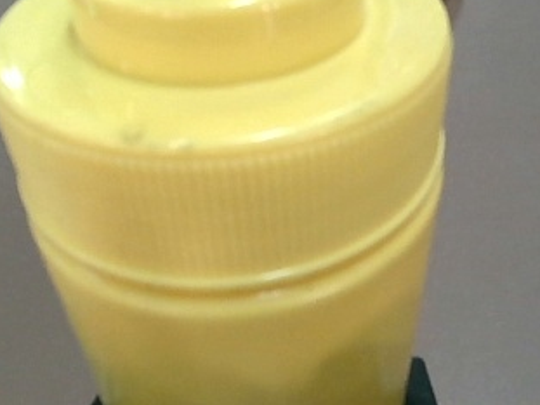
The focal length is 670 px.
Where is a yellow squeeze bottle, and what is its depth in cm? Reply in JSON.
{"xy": [219, 92], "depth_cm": 6.6}
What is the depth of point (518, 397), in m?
0.271
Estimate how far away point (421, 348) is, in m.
0.287
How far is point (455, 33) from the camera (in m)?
0.418
